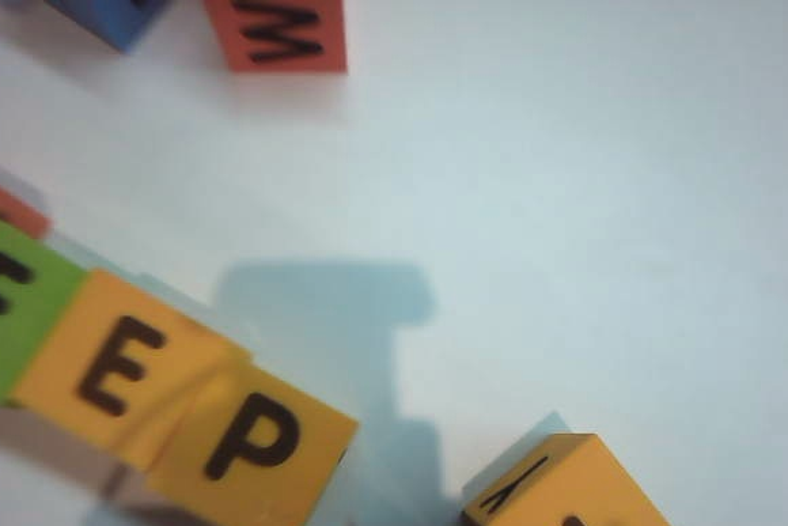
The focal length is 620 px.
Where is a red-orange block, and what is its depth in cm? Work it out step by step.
Pixel: (266, 34)
Endpoints: (218, 36), (344, 36)
Span in pixels = 344 − 218 = 126 px
Physical span ≈ 4.9 cm
Distance = focal length × physical span ÷ span in pixels = 620 × 4.9 ÷ 126 = 24.1 cm
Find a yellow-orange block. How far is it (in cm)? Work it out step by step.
Pixel: (121, 366)
Endpoints: (52, 330), (186, 407)
Span in pixels = √((186 − 52)² + (407 − 330)²) = 155 px
Physical span ≈ 5.0 cm
Distance = focal length × physical span ÷ span in pixels = 620 × 5.0 ÷ 155 = 20.0 cm
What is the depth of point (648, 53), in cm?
28.7
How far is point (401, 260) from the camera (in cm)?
26.3
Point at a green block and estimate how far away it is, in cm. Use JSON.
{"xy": [27, 284], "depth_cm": 20.0}
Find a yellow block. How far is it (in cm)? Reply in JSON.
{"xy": [568, 519], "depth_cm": 20.6}
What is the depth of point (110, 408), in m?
0.198
